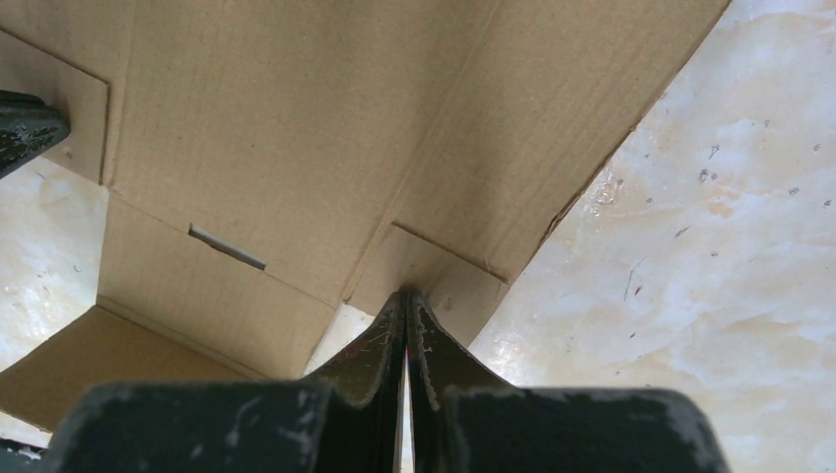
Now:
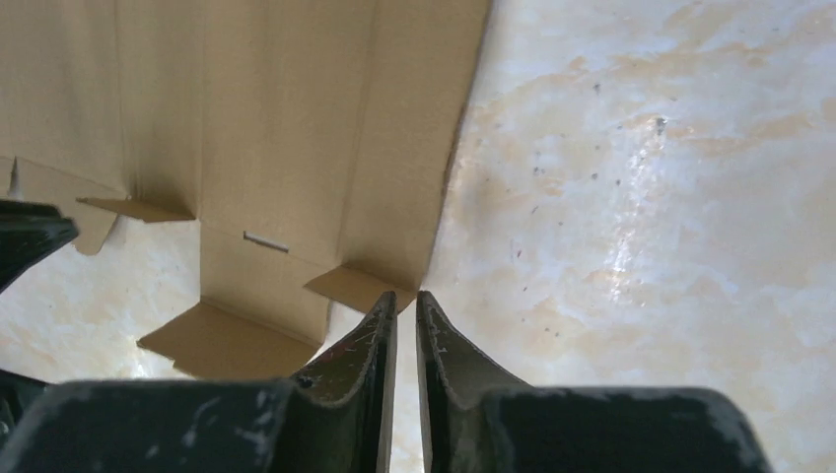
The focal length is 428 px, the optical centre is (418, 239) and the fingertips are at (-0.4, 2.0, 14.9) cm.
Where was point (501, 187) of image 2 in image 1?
[639, 195]
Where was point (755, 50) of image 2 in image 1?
out of view
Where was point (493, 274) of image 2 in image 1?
[590, 313]
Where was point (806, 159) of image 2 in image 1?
out of view
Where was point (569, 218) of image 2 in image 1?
[731, 248]
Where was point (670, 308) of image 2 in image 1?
[829, 372]
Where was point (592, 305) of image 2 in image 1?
[722, 362]
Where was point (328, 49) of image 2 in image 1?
out of view
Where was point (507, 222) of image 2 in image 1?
[633, 246]
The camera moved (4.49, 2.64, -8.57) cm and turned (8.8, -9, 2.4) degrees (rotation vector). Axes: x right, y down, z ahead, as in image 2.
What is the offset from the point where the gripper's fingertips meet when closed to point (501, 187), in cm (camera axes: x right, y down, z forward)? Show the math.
Match in image 1: (639, 195)
Lens distortion: small
Without the rotation = (639, 195) rotated by (-8.8, 9, -2.4) degrees = (730, 248)
Parallax in x = 730 - 501 = 229 px
Pixels from centre = 730 - 418 = 312 px
Depth = (focal length · move right - pixels from centre · move ahead) / parallax = (428 · 4.49 - 312 · (-8.57)) / 229 = (1921.72 - (-2673.84)) / 229 = 4595.56 / 229 = 20.1 cm
Right of the camera = (x - centre x) · depth / focal length = (501 - 418) · 20.1 / 428 = 3.9 cm
Down from the camera = (y - centre y) · depth / focal length = (187 - 239) · 20.1 / 428 = -2.4 cm
From the fingertips = (right, down, depth) - fingertips = (3.9, -2.4, 20.1) - (-0.4, 2.0, 14.9) = (4.3, -4.4, 5.2) cm
Would closing now pinch that exact spot? no
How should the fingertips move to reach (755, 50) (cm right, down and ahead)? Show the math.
Match in image 1: out of view, so can't triangulate
Depth ≈ 15.8 cm
Right of the camera ≈ 12.7 cm
Down from the camera ≈ -7.1 cm
From the fingertips = (right, down, depth) - fingertips = (12.7, -7.1, 15.8) - (-0.4, 2.0, 14.9) = (13.1, -9.1, 0.9) cm
Would closing now pinch that exact spot? no
